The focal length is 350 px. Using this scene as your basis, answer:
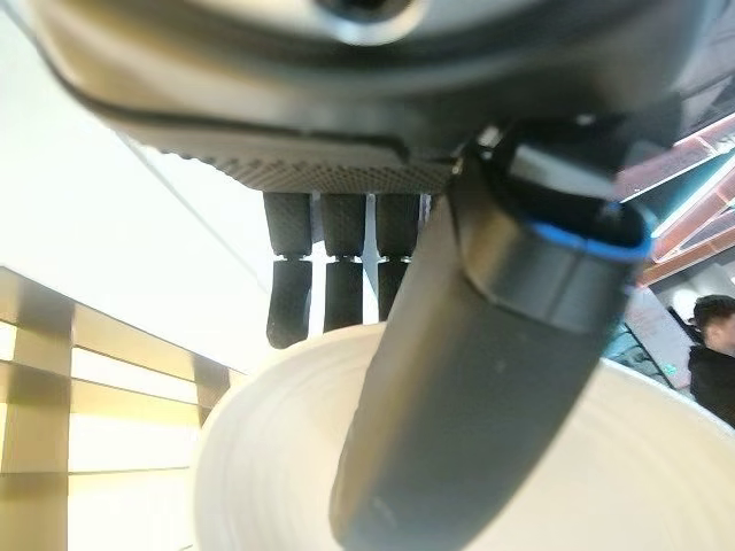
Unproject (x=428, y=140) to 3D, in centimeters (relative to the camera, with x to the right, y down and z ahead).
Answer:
(0.8, -2.7, 6.3)

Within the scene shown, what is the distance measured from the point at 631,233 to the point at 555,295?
15 millimetres

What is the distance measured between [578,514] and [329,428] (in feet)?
0.313

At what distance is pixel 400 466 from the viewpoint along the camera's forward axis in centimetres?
7.5

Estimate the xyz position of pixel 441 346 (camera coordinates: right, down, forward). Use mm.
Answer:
(10, 9, 61)

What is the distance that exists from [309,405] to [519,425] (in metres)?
0.093

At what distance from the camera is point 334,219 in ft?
0.407

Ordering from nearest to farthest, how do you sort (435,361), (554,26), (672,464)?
(554,26) → (435,361) → (672,464)

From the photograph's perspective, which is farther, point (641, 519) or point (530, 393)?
point (641, 519)

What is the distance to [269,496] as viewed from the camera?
0.144m

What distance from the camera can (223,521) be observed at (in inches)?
5.22

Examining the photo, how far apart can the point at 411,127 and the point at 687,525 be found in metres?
0.150

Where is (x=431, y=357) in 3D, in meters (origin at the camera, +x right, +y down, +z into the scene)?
(0.009, 0.012, 0.063)

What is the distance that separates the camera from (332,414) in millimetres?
136

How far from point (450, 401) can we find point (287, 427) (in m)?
0.097

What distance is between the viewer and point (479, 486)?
0.231 feet

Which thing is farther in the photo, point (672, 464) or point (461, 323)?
point (672, 464)

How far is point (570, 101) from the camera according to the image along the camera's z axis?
49 mm

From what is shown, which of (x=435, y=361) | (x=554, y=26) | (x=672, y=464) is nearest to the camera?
(x=554, y=26)

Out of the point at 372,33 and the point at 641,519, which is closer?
the point at 372,33

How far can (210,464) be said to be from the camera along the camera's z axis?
0.130 m

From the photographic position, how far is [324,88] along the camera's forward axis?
2.17 inches

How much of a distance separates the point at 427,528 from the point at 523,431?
1.50 inches
